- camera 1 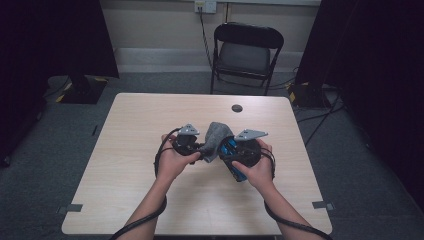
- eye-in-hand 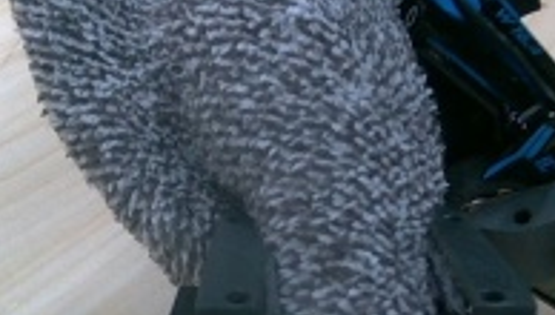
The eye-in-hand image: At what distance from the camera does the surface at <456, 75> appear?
10.9cm
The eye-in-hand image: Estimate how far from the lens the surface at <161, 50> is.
10.8cm
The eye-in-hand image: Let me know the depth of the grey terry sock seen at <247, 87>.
9.9cm
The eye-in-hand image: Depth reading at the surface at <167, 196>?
10.9cm
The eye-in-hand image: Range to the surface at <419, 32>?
11.5cm
